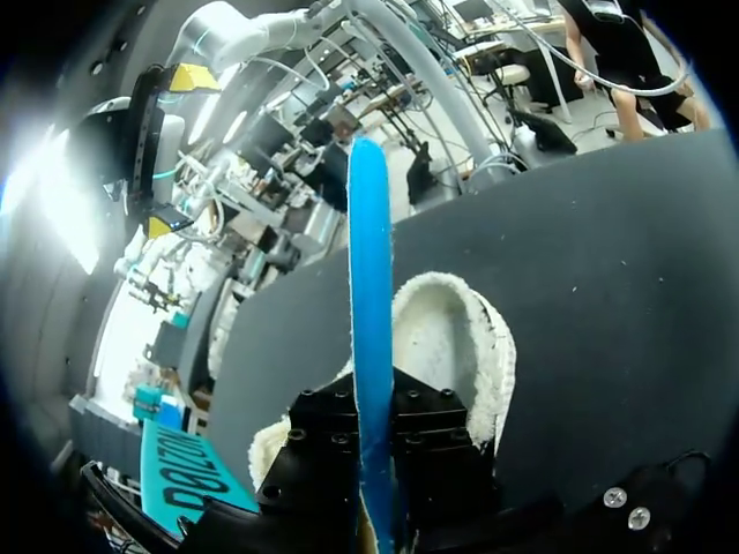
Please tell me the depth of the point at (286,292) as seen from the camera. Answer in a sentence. From the lens, the point at (286,292) is about 39 cm away.
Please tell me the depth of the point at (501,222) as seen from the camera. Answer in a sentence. From the lens, the point at (501,222) is about 18 cm away.
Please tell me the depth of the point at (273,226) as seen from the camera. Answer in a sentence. From the lens, the point at (273,226) is about 202 cm away.
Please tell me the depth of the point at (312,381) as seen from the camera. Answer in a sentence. From the lens, the point at (312,381) is about 24 cm away.
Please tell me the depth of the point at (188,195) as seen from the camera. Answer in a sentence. From the lens, the point at (188,195) is about 119 cm away.
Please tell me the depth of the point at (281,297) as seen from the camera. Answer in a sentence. From the lens, the point at (281,297) is about 40 cm away.
